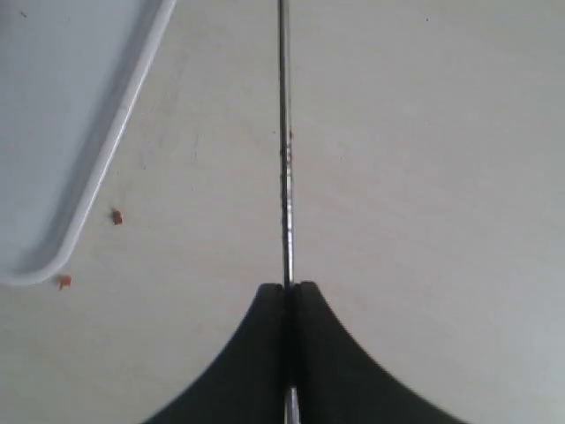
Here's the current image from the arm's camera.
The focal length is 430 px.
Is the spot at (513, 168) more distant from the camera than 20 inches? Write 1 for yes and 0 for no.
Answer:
0
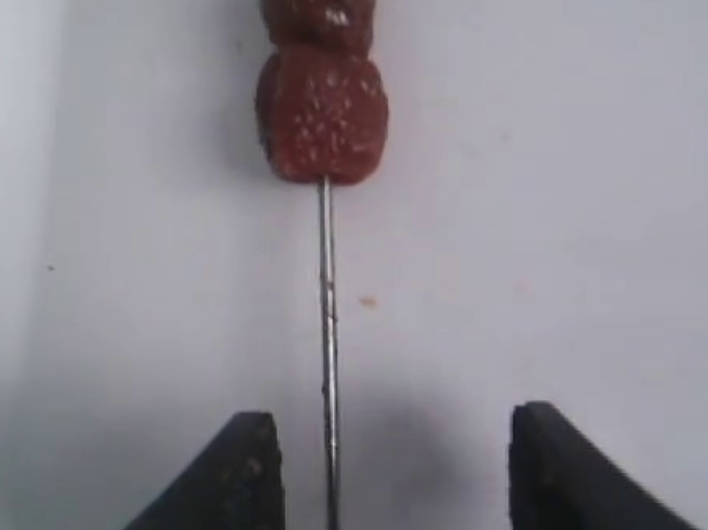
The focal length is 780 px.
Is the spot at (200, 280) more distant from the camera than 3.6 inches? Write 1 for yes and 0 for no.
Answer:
1
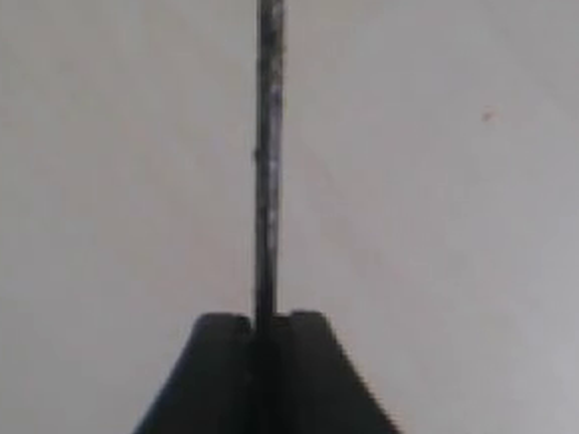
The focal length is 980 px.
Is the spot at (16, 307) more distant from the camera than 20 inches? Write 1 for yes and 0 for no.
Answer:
0
